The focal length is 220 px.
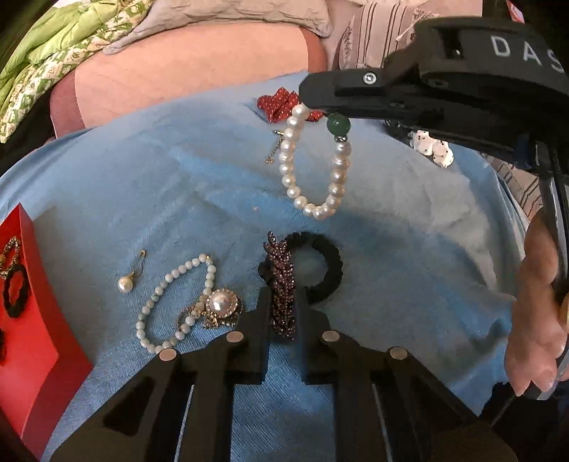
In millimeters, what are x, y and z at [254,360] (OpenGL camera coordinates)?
(-10, -44, -68)

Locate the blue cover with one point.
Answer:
(177, 177)

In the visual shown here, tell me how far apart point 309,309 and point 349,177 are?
0.169m

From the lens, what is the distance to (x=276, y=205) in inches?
7.23

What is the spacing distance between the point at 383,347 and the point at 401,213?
5.35 inches

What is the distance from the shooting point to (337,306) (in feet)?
0.441

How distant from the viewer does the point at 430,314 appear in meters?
0.131

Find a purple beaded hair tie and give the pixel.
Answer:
(282, 284)

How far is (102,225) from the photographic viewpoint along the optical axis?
15.2 cm

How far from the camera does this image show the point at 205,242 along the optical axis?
0.156 meters

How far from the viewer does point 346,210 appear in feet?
0.621

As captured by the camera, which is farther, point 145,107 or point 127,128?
point 145,107

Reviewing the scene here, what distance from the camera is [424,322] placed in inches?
5.03

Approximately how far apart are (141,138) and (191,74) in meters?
0.273

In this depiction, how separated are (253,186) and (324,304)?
124 millimetres

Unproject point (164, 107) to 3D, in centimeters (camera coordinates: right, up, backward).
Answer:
(-23.0, 25.3, -32.3)

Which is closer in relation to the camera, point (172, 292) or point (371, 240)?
point (172, 292)

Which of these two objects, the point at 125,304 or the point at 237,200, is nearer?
the point at 125,304

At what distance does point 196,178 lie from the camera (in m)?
0.198
